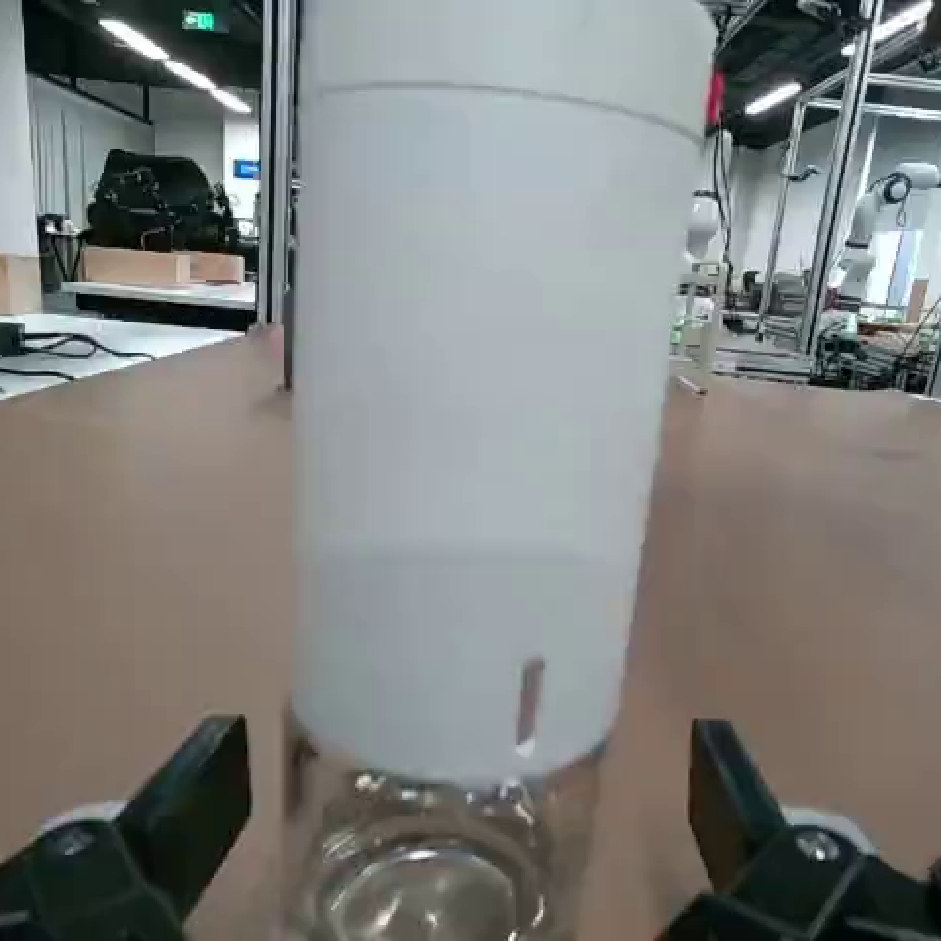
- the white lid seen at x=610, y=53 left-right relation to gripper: Right.
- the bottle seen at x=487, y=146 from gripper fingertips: 11 centimeters.
